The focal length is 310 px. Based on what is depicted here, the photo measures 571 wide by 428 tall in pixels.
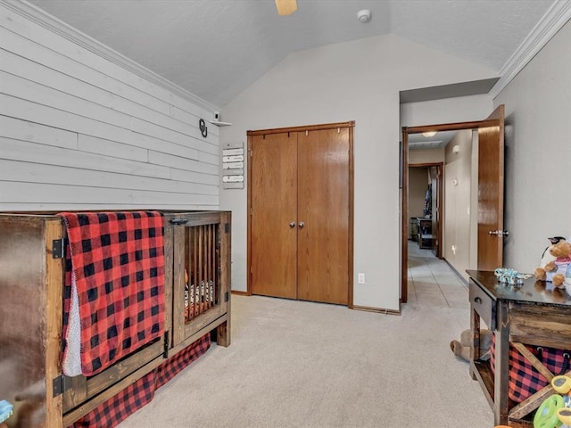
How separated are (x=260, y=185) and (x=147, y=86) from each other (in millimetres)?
1602

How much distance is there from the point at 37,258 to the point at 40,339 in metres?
0.33

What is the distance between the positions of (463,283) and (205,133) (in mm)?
4259

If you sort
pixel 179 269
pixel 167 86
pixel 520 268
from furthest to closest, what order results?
pixel 167 86
pixel 520 268
pixel 179 269

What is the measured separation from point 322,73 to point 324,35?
383 millimetres

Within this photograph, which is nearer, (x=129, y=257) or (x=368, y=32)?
(x=129, y=257)

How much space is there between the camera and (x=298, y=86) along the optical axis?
3.62 m

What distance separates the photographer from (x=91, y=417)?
1.47m

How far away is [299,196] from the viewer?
143 inches

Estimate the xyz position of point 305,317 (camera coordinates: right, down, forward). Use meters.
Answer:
(0.20, 1.05, 3.09)

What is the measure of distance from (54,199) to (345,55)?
309 centimetres

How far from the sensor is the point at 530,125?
235 cm

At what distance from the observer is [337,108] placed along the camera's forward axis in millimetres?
3451

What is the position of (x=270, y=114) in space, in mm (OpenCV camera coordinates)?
(-181, -1226, 3760)

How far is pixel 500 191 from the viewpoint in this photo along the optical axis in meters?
2.62

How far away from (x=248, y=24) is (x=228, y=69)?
59cm

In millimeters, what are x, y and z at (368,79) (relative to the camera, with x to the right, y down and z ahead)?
(899, -1462, 3322)

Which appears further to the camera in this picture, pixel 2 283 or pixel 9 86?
pixel 9 86

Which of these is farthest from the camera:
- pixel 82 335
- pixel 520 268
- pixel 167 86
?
pixel 167 86

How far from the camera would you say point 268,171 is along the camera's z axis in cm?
376

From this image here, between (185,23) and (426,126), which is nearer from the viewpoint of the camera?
(185,23)

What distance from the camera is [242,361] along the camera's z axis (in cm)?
221

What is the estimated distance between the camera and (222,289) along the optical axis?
7.87 ft
